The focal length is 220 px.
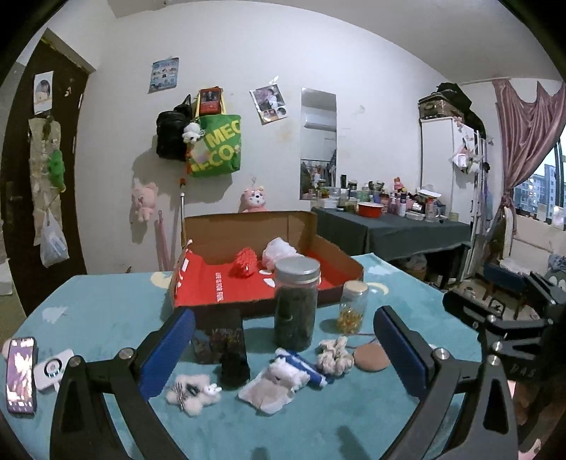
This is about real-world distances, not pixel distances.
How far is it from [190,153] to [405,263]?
1575 mm

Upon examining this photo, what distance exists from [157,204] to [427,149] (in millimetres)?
2369

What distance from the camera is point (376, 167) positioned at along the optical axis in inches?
64.50

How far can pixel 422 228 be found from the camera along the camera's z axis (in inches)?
42.33

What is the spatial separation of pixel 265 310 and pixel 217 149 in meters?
1.044

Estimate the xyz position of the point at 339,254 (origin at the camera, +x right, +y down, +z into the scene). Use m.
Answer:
(0.126, 0.019, 0.481)

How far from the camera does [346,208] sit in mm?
1408

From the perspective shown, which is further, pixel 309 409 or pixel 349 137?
pixel 349 137

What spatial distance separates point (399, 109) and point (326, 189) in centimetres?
118.1

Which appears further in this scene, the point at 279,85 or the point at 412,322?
the point at 279,85

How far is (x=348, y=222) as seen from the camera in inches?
43.57

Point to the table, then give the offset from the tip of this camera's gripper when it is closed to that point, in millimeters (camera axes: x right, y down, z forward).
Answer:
[106,318], offset (-336, 104, 161)

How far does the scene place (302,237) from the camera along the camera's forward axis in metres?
0.622

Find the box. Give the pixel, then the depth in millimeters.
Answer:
(262, 283), 472 millimeters

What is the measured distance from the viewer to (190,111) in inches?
42.30

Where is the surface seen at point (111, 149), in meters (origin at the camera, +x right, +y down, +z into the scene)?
(-1.193, -0.664, 1.039)

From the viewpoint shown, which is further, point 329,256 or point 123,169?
point 123,169

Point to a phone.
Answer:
(21, 375)

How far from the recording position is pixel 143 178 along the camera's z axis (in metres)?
1.178

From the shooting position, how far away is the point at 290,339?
0.272 m
